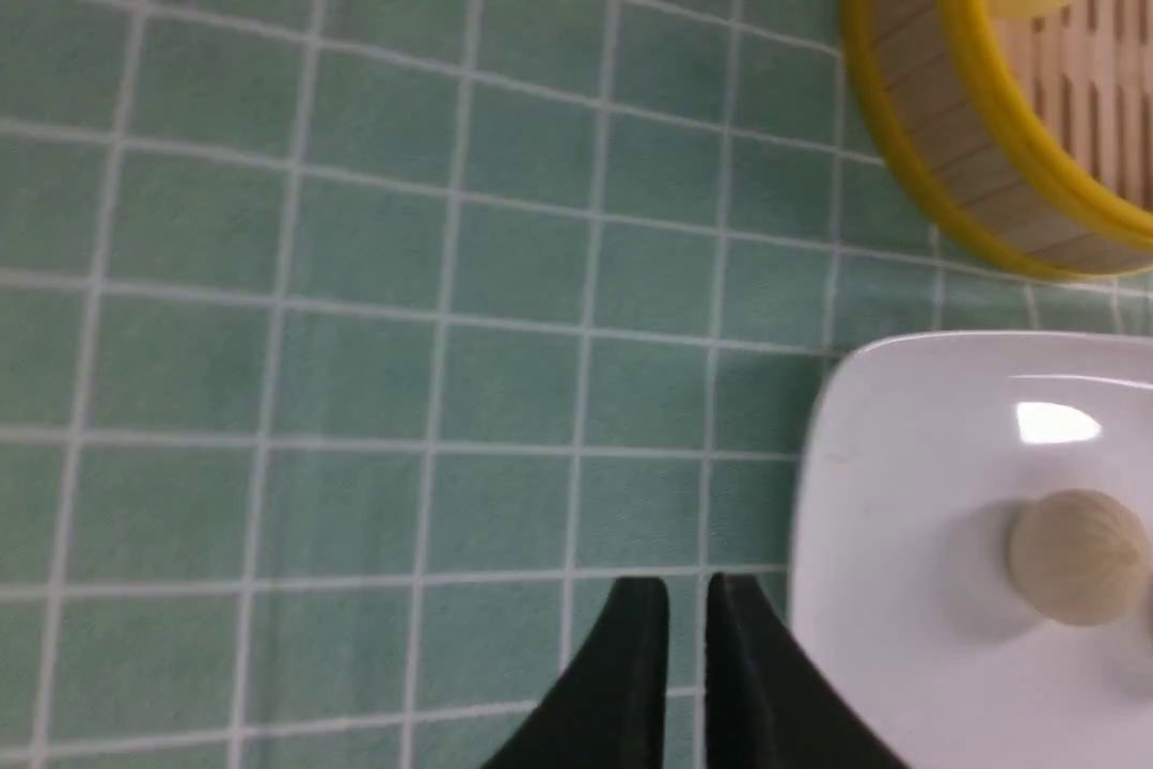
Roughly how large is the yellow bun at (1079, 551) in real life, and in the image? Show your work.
Physical size ≈ 4.9 cm
Endpoints: (1079, 490), (1079, 625)
Size in pixels = 625 - 490 = 135 px
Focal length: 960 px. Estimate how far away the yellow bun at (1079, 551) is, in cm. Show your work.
Depth = focal length * physical size / size in pixels = 960 * 4.9 / 135 = 34.8 cm
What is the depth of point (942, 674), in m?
0.36
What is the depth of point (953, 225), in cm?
38.0
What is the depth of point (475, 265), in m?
0.31
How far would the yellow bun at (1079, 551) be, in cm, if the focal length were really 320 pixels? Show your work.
Depth = focal length * physical size / size in pixels = 320 * 4.9 / 135 = 11.6 cm
